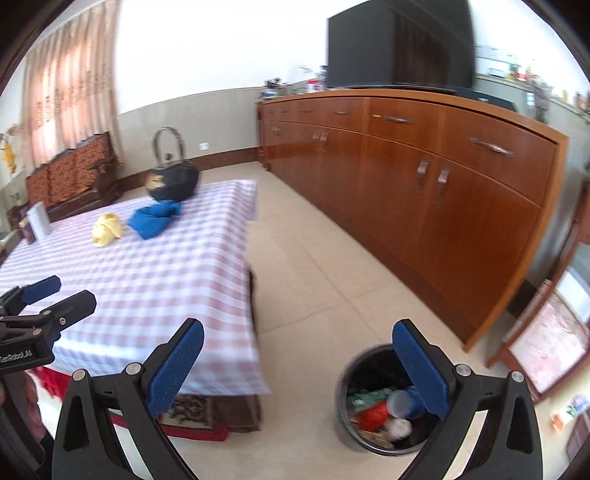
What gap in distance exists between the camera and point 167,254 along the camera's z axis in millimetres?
320

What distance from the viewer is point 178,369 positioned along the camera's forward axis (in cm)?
7.7

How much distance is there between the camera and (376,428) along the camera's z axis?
1.269 feet

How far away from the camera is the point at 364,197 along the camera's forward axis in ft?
3.27

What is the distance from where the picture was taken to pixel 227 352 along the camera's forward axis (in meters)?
0.20

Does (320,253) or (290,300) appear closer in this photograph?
(290,300)

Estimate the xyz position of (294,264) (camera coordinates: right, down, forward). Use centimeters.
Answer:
(-1.6, 4.7, 102.9)

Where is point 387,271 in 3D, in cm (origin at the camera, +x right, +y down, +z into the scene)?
(41.5, 7.8, 98.5)

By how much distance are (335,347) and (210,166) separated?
2.58 meters

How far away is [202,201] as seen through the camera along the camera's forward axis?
0.49 metres

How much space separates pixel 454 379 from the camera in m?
0.06

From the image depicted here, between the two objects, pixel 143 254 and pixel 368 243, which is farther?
pixel 368 243

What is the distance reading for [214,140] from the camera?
2.35 m

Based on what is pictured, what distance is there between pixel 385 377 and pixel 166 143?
2.89 metres

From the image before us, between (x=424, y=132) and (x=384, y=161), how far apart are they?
0.24 meters

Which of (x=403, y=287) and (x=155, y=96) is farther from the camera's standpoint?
(x=155, y=96)

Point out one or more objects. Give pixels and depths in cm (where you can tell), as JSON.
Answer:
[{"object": "carved shelf", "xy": [545, 346]}, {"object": "black bin", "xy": [354, 384]}, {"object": "table", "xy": [155, 280], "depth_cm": 27.1}, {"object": "long wooden sideboard", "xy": [423, 177], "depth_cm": 65.9}]

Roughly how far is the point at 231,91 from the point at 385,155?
2270 mm
